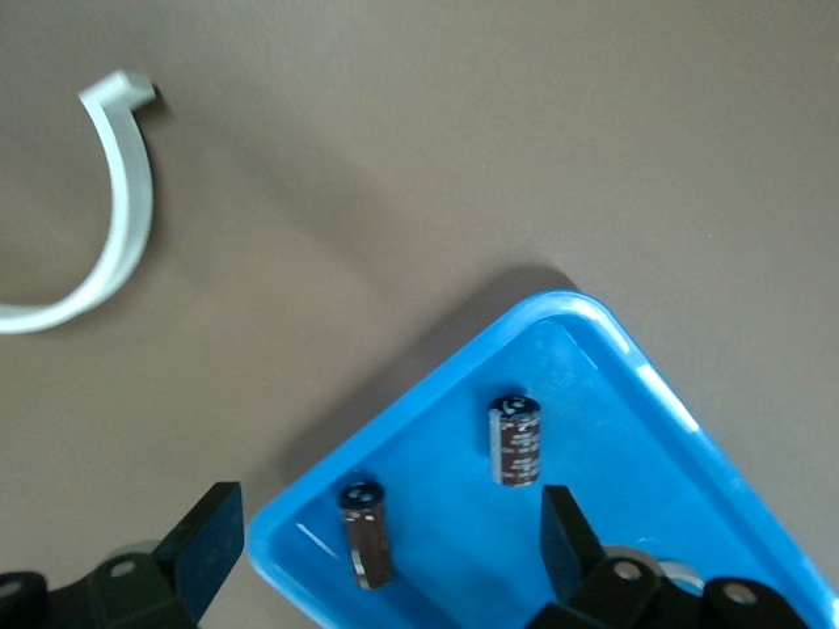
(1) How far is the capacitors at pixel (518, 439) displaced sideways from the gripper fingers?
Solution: It's 2.5 in right.
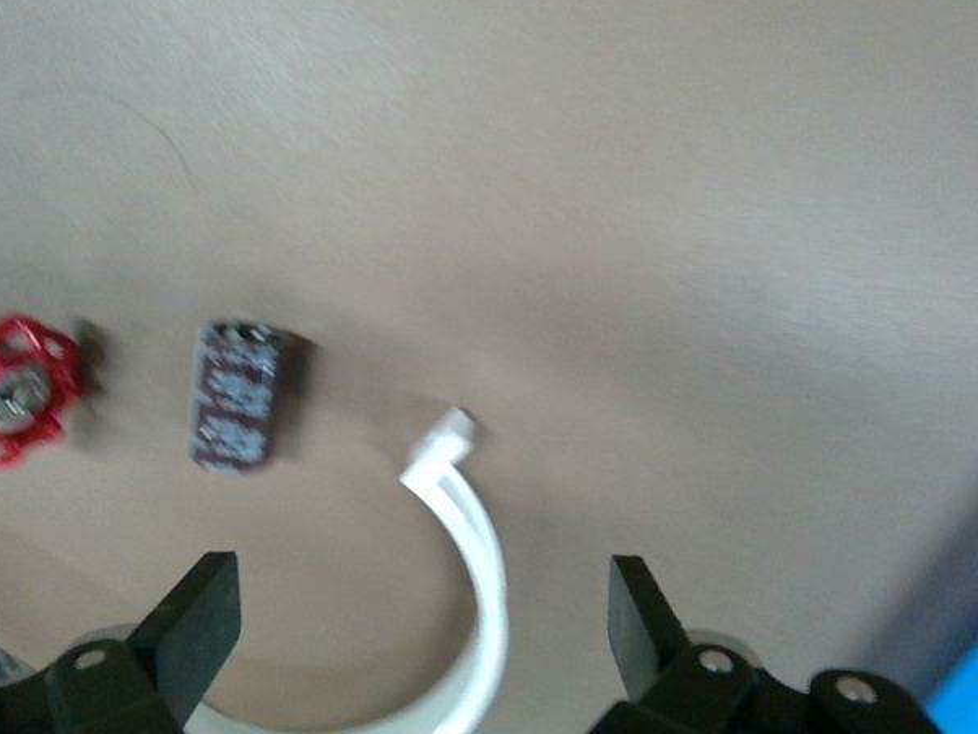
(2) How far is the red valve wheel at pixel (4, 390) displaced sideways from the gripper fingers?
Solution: It's 5.3 in left.
